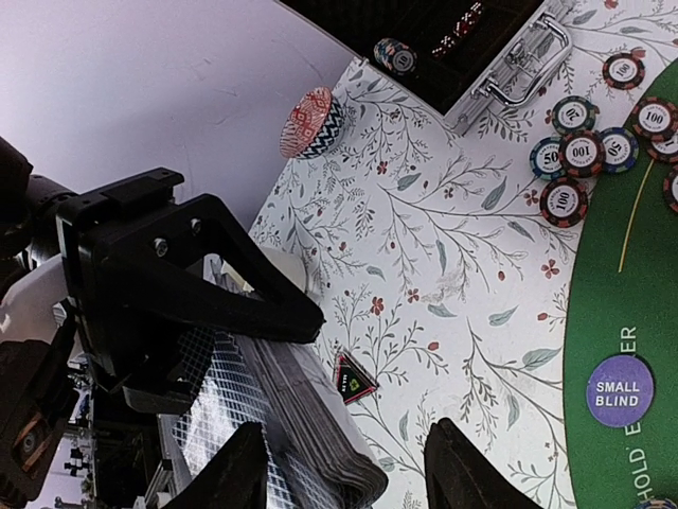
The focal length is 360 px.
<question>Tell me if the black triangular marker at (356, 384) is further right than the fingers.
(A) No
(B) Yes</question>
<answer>B</answer>
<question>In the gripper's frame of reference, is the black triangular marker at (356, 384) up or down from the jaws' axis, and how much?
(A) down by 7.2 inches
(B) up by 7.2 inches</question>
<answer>A</answer>
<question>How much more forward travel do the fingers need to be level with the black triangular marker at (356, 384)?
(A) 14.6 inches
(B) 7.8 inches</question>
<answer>B</answer>
